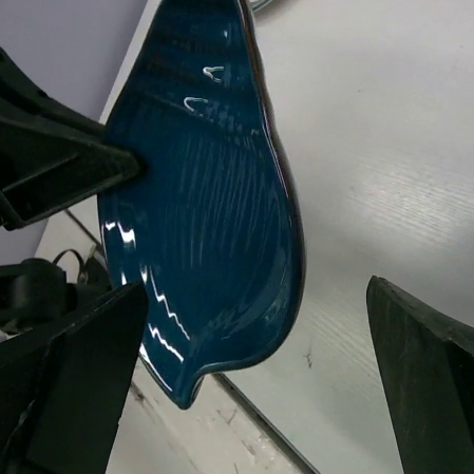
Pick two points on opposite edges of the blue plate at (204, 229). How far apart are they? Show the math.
Physical size ≈ 15.9 cm
Edges: (155, 17), (231, 369)
Size in pixels = √((231 - 155)² + (369 - 17)²) = 360 px
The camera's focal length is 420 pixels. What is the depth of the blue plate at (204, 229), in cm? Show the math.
Depth = focal length · physical size / size in pixels = 420 · 15.9 / 360 = 18.6 cm
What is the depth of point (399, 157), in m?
0.353
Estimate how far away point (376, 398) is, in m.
0.325
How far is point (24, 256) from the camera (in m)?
0.761
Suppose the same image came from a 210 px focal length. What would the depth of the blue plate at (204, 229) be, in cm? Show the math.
Depth = focal length · physical size / size in pixels = 210 · 15.9 / 360 = 9.3 cm
